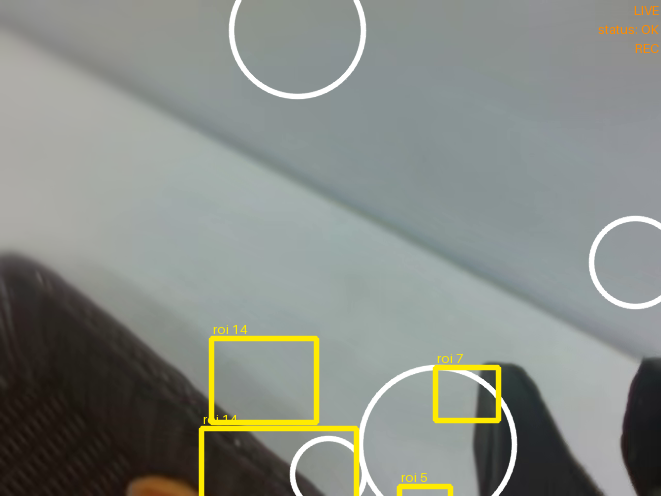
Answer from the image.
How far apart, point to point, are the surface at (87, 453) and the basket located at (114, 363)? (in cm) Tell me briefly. Around 8.7 centimetres, point to point.
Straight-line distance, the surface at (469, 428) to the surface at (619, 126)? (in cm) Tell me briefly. Roughly 23.8 centimetres.
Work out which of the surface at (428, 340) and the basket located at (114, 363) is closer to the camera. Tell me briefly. The basket located at (114, 363) is closer.
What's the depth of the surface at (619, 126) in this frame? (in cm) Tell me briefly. Around 42.0 centimetres.
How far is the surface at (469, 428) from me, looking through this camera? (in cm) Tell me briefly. Approximately 47.4 centimetres.
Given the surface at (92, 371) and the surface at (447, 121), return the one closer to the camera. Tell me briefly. That would be the surface at (92, 371).
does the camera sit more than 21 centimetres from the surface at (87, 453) Yes
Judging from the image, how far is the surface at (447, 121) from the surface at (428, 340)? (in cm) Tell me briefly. They're about 17.6 centimetres apart.
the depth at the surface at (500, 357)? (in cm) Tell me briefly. 51.6 centimetres or so.
